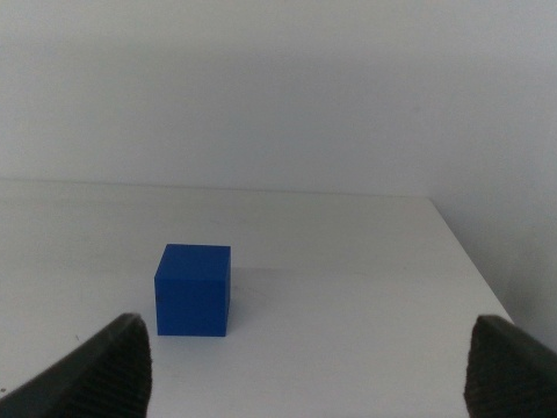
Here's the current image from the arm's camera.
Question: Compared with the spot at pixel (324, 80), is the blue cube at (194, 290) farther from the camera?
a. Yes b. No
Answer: b

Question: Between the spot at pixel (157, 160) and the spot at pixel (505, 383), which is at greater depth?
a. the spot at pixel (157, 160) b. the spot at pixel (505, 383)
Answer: a

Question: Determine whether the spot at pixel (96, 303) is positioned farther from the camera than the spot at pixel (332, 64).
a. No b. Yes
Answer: a

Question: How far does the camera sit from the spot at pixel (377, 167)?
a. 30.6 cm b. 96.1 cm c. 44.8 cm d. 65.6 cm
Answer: d

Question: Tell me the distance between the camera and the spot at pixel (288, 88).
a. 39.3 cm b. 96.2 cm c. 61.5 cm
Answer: c

